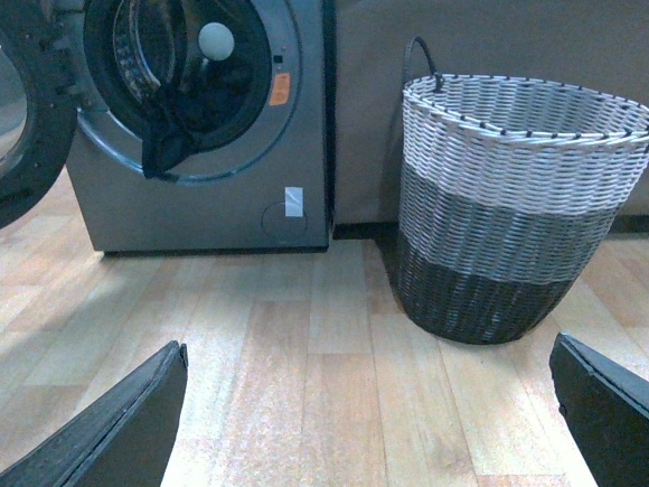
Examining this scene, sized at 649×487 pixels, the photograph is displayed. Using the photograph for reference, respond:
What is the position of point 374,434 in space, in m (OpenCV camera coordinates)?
(0.078, 0.300, 0.691)

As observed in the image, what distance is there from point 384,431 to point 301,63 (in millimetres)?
693

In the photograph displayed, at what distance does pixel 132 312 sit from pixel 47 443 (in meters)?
0.97

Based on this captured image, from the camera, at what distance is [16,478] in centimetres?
6.3

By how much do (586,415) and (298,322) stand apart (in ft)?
2.83

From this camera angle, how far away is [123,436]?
0.07m

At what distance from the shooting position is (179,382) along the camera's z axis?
0.10 metres

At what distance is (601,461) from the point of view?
0.09 metres

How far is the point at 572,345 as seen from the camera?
0.10m

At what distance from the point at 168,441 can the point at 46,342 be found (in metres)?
0.97

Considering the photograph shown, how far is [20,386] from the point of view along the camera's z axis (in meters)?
0.79

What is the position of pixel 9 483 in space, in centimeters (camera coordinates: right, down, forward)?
(-4.5, 3.4, 6.2)

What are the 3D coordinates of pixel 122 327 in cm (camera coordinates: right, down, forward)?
(-42.3, 17.6, 92.3)

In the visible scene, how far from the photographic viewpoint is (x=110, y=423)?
7.3cm

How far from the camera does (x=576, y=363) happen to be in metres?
0.09

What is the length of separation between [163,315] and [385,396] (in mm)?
503

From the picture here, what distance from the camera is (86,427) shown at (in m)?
0.07

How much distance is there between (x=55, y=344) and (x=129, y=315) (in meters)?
0.15
